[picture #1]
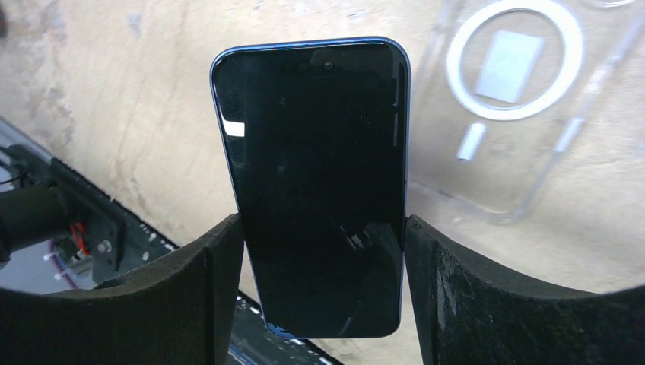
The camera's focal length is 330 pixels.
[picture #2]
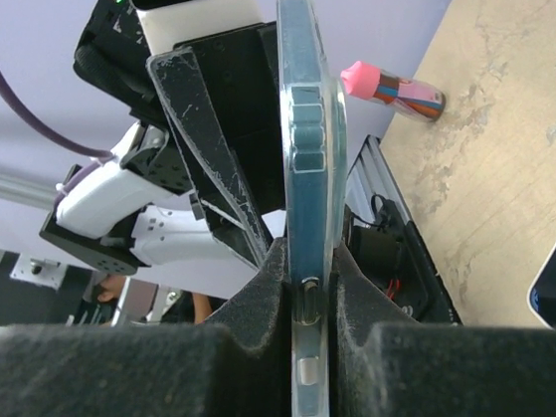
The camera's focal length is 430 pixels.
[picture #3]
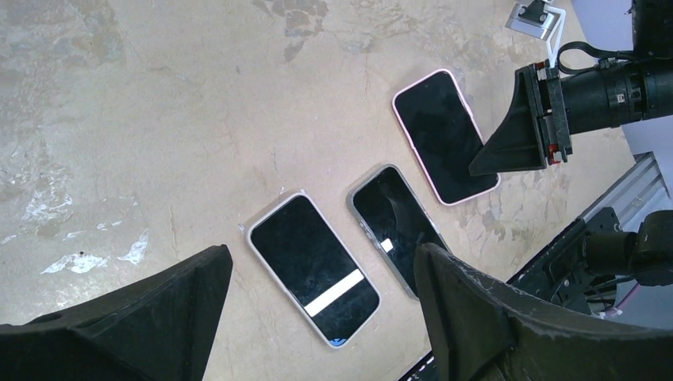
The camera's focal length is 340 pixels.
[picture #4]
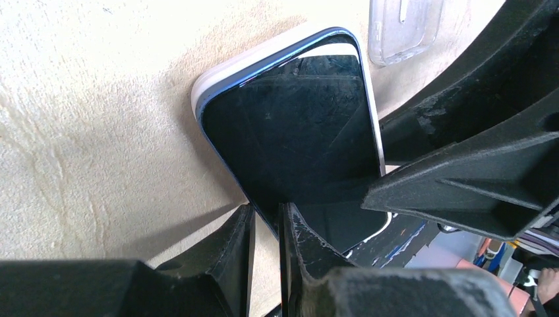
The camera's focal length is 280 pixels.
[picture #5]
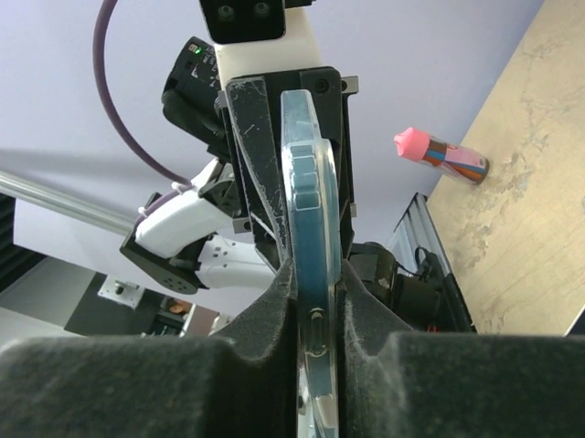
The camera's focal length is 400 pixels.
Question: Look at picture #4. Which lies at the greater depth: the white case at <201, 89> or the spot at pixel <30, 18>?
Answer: white case at <201, 89>

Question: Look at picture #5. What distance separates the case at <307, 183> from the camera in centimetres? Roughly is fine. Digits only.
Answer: 10

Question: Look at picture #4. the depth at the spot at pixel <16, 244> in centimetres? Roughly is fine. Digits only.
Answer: 10

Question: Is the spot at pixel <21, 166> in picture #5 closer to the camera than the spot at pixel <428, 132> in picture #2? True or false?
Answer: false

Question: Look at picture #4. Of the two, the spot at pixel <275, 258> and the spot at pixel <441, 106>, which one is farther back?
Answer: spot at pixel <275, 258>

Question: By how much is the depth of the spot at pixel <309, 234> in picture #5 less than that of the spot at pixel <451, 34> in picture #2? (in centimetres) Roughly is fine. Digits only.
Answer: 46

